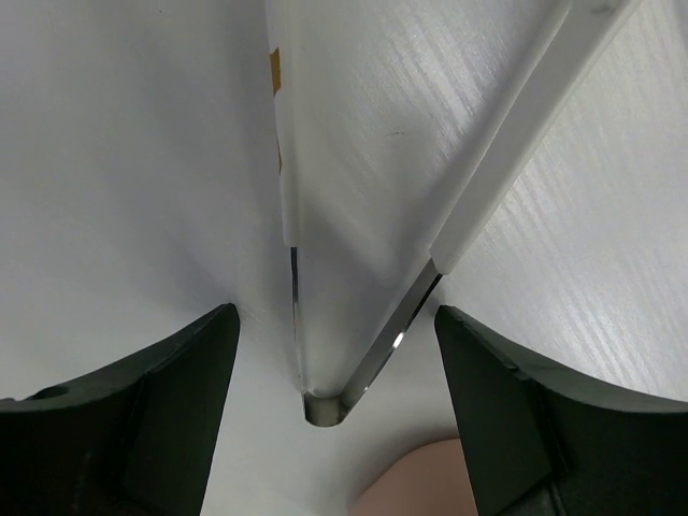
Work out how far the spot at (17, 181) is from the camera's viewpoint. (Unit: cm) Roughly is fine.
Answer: 13
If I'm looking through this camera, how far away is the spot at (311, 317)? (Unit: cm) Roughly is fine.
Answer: 15
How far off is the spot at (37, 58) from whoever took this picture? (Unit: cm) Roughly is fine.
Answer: 11
